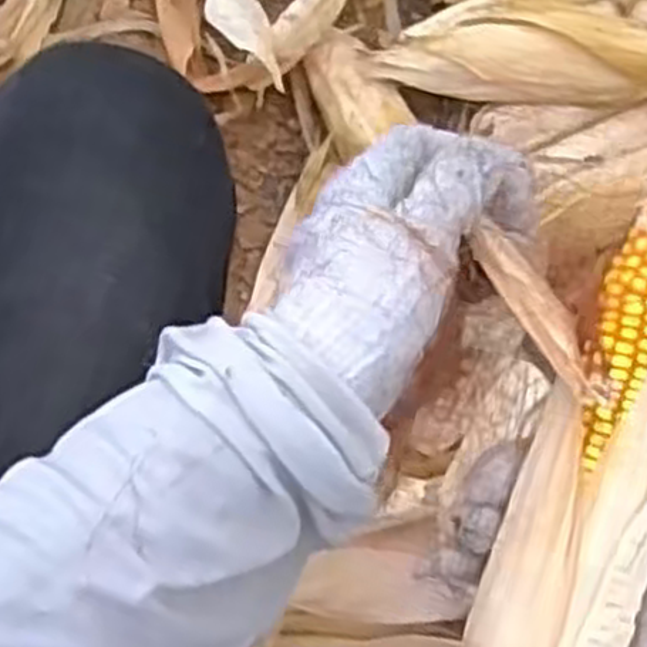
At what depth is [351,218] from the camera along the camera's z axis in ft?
1.355

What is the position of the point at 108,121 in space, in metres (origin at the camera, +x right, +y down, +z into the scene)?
(-0.087, -0.082, 0.419)

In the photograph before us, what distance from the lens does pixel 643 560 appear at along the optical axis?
0.428 metres

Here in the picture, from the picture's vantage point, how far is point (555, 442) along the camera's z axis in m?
0.433

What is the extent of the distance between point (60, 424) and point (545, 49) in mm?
634

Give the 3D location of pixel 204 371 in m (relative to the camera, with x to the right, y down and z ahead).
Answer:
(-0.044, 0.018, 0.391)

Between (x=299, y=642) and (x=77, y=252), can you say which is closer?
(x=77, y=252)

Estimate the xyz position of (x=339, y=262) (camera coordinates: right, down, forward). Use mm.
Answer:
(6, -24, 406)

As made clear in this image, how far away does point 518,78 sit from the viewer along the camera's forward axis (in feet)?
2.989

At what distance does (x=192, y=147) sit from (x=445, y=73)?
515 mm

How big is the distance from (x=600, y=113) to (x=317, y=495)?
649mm

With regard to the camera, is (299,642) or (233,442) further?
(299,642)

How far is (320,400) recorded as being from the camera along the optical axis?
0.396 m

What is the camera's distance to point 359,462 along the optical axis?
41.2 cm

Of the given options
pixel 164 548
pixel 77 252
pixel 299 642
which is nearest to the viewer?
pixel 164 548

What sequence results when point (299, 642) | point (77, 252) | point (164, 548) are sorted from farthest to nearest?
point (299, 642), point (77, 252), point (164, 548)

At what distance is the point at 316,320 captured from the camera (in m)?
0.401

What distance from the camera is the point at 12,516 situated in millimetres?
364

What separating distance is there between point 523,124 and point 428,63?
0.104m

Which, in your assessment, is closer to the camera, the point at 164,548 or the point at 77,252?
the point at 164,548

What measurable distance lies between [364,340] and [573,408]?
91mm

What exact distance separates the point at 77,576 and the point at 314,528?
0.351ft

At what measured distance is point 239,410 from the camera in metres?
0.382
